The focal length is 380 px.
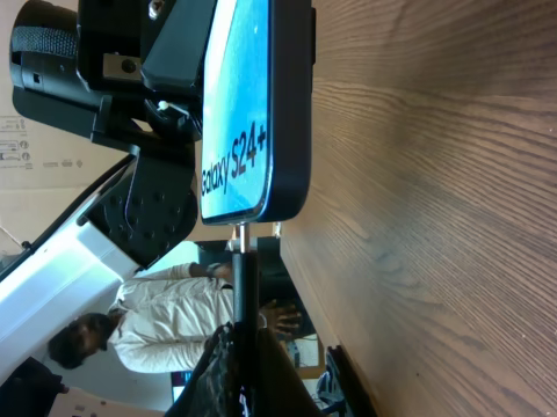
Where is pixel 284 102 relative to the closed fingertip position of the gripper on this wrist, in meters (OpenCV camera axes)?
(0.008, -0.053, -0.029)

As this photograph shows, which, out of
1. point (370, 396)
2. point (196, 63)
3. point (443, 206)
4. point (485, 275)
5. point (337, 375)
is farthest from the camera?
point (337, 375)

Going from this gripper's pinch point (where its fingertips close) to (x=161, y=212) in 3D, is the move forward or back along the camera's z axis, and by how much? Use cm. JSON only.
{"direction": "forward", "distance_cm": 16.7}

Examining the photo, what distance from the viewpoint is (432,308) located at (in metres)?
0.322

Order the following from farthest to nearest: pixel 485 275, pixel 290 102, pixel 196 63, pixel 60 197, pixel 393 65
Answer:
pixel 60 197, pixel 393 65, pixel 485 275, pixel 196 63, pixel 290 102

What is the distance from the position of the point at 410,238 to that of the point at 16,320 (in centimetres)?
34.9

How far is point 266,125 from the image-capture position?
6.6 centimetres

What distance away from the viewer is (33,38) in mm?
206

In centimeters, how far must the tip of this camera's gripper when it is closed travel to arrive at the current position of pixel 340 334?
48.9

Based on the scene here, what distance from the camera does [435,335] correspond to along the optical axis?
32.0cm

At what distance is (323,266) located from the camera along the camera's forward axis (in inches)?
23.60

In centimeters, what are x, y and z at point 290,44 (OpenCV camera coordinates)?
(0.2, -2.9, 6.7)

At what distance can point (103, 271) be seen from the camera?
0.284 m

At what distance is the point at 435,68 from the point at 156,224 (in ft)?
0.774

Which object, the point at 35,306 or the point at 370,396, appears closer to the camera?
the point at 35,306

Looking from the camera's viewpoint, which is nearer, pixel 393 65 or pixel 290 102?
pixel 290 102

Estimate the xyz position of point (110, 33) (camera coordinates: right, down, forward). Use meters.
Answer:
(-0.072, -0.075, 0.155)

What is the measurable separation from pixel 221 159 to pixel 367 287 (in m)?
0.378

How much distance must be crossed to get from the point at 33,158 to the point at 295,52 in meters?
0.906

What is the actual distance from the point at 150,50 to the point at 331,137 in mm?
395

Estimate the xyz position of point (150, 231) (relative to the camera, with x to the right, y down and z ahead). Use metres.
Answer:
(-0.092, 0.016, 0.265)

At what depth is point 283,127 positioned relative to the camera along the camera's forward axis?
66 mm

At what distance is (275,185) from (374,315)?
15.89 inches

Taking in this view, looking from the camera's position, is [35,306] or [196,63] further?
[35,306]

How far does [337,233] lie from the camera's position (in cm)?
52.5

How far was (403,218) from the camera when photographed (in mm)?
352

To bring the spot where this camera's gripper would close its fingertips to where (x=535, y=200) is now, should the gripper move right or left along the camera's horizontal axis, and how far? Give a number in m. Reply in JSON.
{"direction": "right", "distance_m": 0.149}
